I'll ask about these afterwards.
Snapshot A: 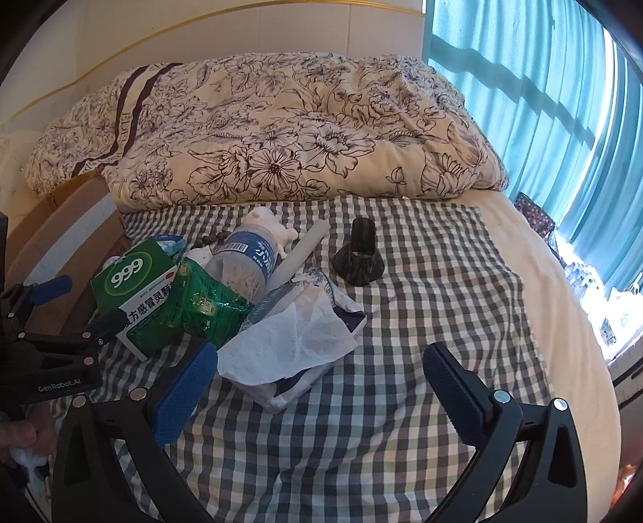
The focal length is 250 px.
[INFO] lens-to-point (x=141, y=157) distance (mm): 422
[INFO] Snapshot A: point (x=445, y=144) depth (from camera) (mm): 341
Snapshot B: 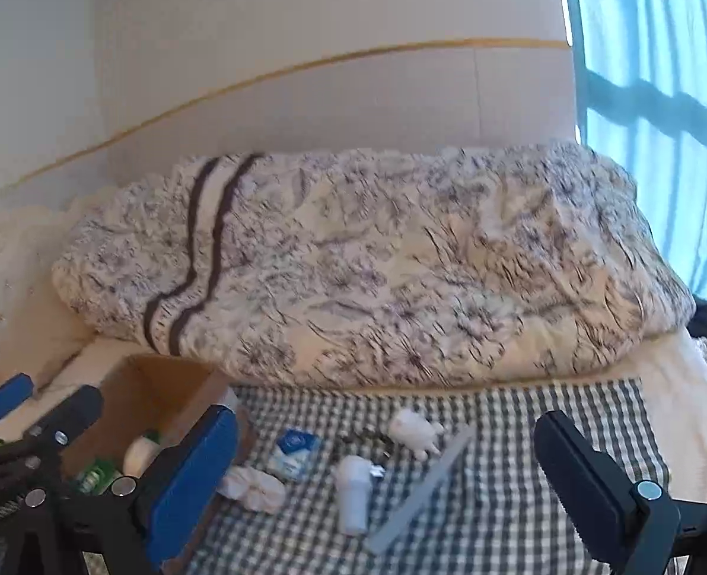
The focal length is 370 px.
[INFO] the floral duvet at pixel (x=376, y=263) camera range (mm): 701
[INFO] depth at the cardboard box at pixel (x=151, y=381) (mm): 550
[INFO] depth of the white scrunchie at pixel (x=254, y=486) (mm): 413
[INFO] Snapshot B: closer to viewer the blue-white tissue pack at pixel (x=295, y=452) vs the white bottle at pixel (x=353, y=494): white bottle
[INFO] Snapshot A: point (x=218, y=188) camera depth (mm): 381
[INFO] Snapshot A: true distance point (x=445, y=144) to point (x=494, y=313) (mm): 284
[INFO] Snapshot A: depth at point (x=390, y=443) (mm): 159
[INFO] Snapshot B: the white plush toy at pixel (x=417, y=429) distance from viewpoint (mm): 448
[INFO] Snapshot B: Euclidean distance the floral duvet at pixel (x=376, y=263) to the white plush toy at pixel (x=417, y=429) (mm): 345
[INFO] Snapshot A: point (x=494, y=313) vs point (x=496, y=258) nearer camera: point (x=494, y=313)
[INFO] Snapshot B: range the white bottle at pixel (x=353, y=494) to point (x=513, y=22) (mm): 1299
